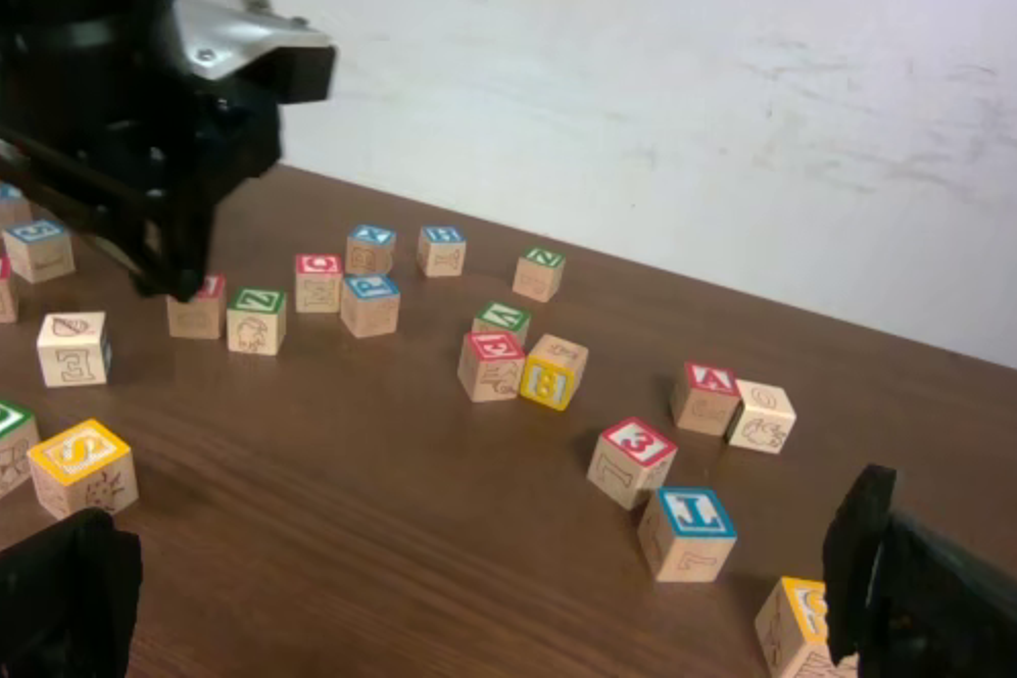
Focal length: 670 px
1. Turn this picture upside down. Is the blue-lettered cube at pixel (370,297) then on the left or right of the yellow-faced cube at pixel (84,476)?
left
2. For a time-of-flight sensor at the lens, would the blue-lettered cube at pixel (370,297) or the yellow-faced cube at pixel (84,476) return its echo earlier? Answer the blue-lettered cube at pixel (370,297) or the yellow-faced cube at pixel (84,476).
the yellow-faced cube
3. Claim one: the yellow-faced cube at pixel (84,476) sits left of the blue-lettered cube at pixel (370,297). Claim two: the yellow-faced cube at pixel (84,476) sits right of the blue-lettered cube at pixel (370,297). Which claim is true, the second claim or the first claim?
the first claim
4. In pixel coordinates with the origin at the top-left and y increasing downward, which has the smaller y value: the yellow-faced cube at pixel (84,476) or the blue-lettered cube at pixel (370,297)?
the blue-lettered cube
